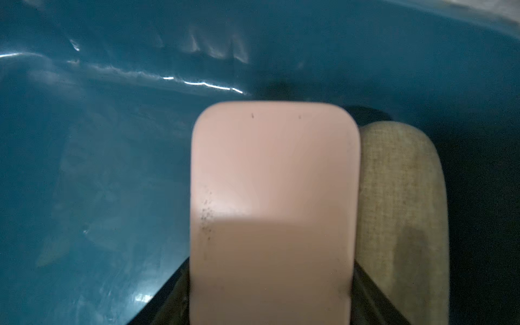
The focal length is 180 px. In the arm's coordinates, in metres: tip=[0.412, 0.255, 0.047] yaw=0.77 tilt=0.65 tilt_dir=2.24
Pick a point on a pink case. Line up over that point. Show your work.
Pink case: pixel (273, 182)
Where the gripper would land: (260, 266)
Offset right in the image: about 0.002 m
Offset up in the image: about 0.038 m
Image right, in the arm's axes = (cos(yaw), sin(yaw)) = (cos(0.77), sin(0.77)) = (0.718, 0.696)
Image up, in the arm's axes = (-sin(yaw), cos(yaw)) = (-0.696, 0.718)
Move = offset right * image right + offset up * image up = 0.002 * (0.718, 0.696) + 0.038 * (-0.696, 0.718) = (-0.025, 0.029) m
Target = tip + move = (0.412, 0.255) + (-0.025, 0.029) = (0.387, 0.284) m
Length of the move = sqrt((-0.025)^2 + 0.029^2) = 0.038 m
Lined up already (within 0.02 m)? 0.038 >= 0.02, so no
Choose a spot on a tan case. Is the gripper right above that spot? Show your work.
Tan case: pixel (399, 197)
Where the gripper would land: (260, 266)
Offset right in the image: about 0.077 m
Offset up in the image: about 0.033 m
Image right, in the arm's axes = (cos(yaw), sin(yaw)) = (cos(0.77), sin(0.77)) = (0.718, 0.696)
Image up, in the arm's axes = (-sin(yaw), cos(yaw)) = (-0.696, 0.718)
Move = offset right * image right + offset up * image up = 0.077 * (0.718, 0.696) + 0.033 * (-0.696, 0.718) = (0.032, 0.077) m
Target = tip + move = (0.412, 0.255) + (0.032, 0.077) = (0.444, 0.332) m
Length of the move = sqrt(0.032^2 + 0.077^2) = 0.083 m
Lined up (within 0.02 m)? 0.083 >= 0.02, so no
